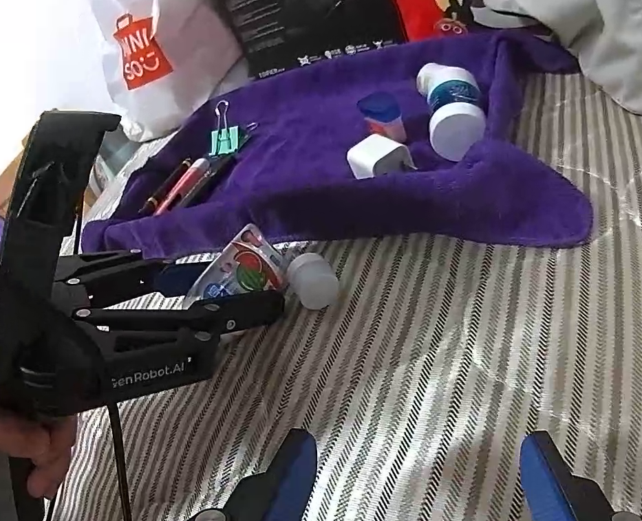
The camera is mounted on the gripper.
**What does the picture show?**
A black gripper holds a white-capped container with a fruit picture over a striped cloth, near a purple towel with pens, a binder clip and a white bottle on it.

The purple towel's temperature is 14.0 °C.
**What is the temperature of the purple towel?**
The purple towel is at 14.0 °C.

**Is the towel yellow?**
No, the towel is purple.

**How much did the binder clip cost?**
The photo can't show what the binder clip cost.

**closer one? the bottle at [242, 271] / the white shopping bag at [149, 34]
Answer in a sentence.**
Of the bottle at [242, 271] and the white shopping bag at [149, 34], the shallower in depth is the bottle.

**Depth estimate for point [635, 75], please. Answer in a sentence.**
Point [635, 75] lies at roughly 8in from the camera.

